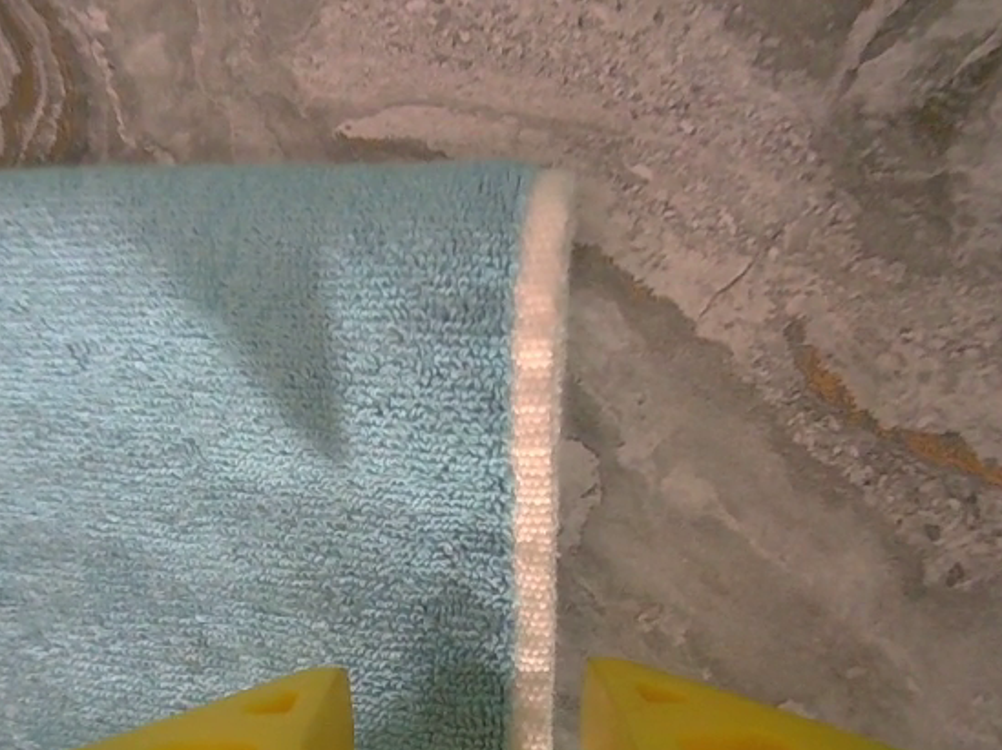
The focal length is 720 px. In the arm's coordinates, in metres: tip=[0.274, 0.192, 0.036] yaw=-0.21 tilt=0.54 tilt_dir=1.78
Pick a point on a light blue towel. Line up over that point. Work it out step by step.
Light blue towel: at (214, 426)
Where the gripper would land: (480, 678)
Error right in the image ≈ -0.040 m
Error up in the image ≈ 0.038 m
Image right, in the arm's axes = (cos(yaw), sin(yaw)) = (cos(-0.21), sin(-0.21)) = (0.978, -0.208)
Image up, in the arm's axes = (-sin(yaw), cos(yaw)) = (0.208, 0.978)
Move = error right * image right + error up * image up = -0.040 * (0.978, -0.208) + 0.038 * (0.208, 0.978) = (-0.031, 0.045) m
New position = tip + move = (0.274, 0.192) + (-0.031, 0.045) = (0.243, 0.237) m
Length of the move = sqrt((-0.031)^2 + 0.045^2) = 0.055 m
Already lined up (within 0.02 m)? 0.055 >= 0.02, so no
